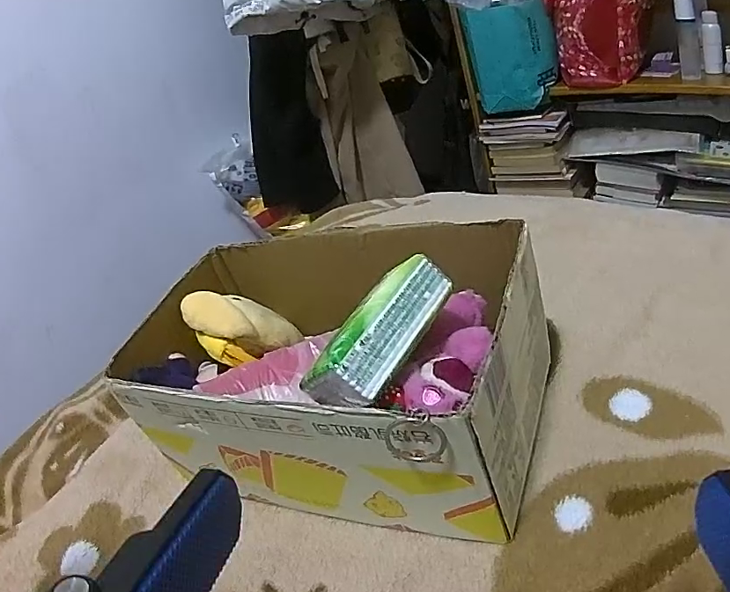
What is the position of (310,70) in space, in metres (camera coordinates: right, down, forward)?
(-0.141, -0.516, 1.178)

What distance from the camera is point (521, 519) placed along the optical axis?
266 millimetres

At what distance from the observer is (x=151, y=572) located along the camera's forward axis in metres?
0.076

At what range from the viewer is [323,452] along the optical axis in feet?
0.840

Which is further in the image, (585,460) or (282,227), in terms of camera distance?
(282,227)

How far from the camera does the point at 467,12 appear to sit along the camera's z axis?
3.357 ft

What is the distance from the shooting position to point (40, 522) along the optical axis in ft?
1.236

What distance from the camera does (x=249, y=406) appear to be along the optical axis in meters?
0.250

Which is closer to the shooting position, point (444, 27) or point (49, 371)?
point (49, 371)

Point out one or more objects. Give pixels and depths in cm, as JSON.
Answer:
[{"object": "magenta plush toy", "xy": [453, 350], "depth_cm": 25.4}, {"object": "brown butterfly", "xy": [639, 534], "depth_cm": 23.0}]

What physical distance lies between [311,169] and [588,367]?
3.436 feet

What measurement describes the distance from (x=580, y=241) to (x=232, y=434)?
0.371 metres

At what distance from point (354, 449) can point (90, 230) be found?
120.3 cm

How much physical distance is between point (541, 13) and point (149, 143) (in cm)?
97.1

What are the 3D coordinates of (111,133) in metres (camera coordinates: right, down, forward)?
(-0.640, -0.397, 1.201)

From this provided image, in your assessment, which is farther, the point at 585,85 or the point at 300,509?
the point at 585,85

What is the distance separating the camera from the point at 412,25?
1.242 metres

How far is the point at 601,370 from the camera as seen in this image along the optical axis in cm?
33.5
